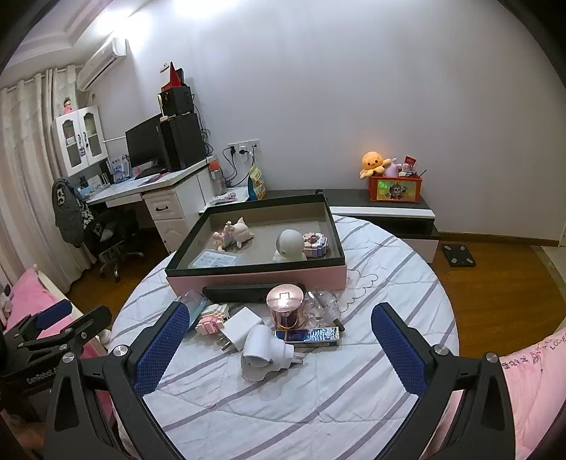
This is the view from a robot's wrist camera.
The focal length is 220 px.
Input: Under the convention that brightness falls off with distance from the lens in a depth image, which object shows up more brightly, the rose-gold jar at (286, 304) or the orange plush at (372, 162)?
Output: The rose-gold jar.
Input: Is it correct to say that the rose-gold jar at (286, 304) sits nearer to the camera than the orange plush at (372, 162)?
Output: Yes.
Input: To place a cup beside the orange plush at (372, 162) on the side away from the rose-gold jar at (286, 304), should it go right or left of the orange plush at (372, 162) in the image?
Output: Right.
Input: If this photo were rotated 90 degrees counterclockwise, would the orange plush at (372, 162) end up below or above the rose-gold jar at (286, 304)?
Output: Above.
